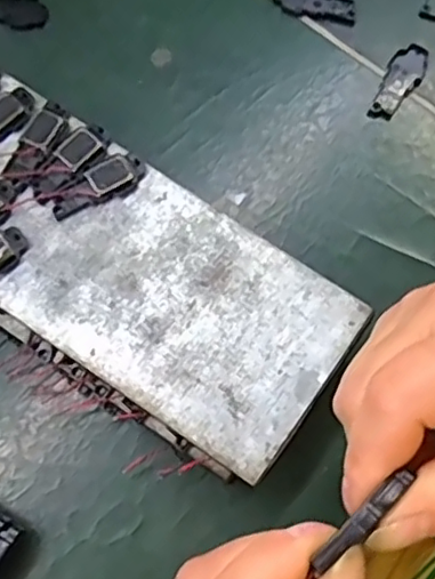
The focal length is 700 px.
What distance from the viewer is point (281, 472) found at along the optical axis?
0.262 metres

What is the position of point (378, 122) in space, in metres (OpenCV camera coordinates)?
(0.072, -0.074, 0.314)

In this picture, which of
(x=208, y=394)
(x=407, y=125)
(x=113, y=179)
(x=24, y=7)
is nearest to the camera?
(x=208, y=394)

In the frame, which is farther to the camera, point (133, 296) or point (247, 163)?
point (247, 163)

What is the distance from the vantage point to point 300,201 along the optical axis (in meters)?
0.305

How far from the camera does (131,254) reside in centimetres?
27.3

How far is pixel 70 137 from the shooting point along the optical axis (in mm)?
285

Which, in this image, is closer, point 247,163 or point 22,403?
point 22,403

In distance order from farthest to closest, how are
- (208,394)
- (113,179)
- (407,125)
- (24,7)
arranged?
(24,7)
(407,125)
(113,179)
(208,394)

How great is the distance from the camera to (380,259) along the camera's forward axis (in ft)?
0.961

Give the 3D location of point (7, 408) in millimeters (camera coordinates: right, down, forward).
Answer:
(-84, 48, 284)

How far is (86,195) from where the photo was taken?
27.8cm

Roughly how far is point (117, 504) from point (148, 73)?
0.193 metres

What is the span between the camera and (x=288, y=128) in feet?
1.043

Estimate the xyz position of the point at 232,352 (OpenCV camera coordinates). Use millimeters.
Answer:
(6, 23, 258)

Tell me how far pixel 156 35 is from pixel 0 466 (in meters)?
0.205

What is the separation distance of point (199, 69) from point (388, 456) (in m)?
0.213

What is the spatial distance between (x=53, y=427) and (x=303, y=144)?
16.2cm

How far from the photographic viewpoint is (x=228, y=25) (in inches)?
13.19

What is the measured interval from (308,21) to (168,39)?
0.066 metres

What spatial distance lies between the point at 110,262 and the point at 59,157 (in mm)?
47

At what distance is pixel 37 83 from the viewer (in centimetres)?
33.4

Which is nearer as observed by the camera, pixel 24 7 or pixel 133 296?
pixel 133 296
